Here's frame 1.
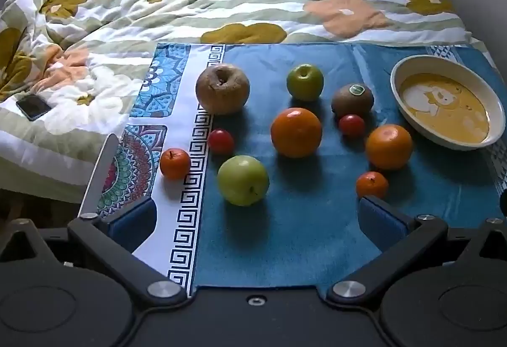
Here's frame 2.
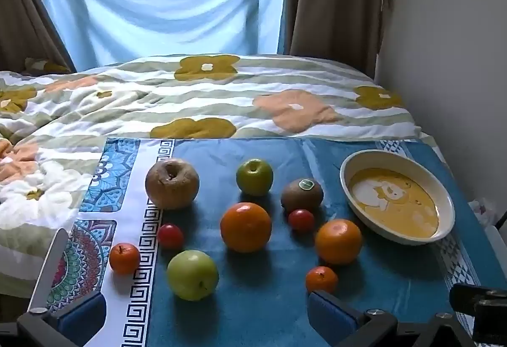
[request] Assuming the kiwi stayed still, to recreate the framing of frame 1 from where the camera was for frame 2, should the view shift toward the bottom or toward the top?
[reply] toward the bottom
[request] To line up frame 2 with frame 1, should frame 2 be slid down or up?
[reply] up
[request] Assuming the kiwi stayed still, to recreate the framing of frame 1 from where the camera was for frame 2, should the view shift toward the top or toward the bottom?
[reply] toward the bottom
